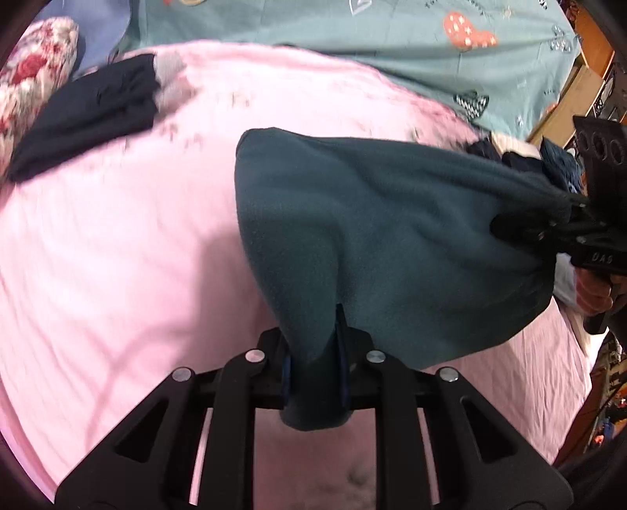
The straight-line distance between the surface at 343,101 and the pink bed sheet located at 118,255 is 14 inches.
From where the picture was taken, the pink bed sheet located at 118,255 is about 5 inches away.
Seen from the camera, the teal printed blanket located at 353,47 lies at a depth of 13 inches.
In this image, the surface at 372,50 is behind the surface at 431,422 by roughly 11 inches.
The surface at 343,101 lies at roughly 13 inches from the camera.
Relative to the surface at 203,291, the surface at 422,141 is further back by 8 inches.
